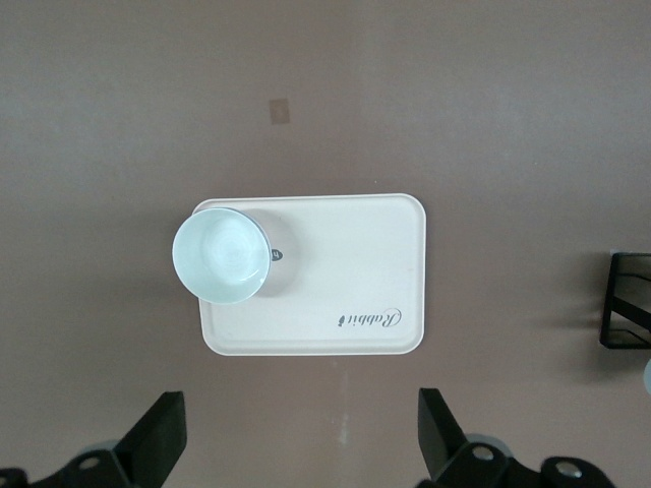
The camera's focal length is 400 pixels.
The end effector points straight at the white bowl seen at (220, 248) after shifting five inches to the left and one inch up.
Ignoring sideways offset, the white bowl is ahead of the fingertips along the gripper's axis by fourteen inches.
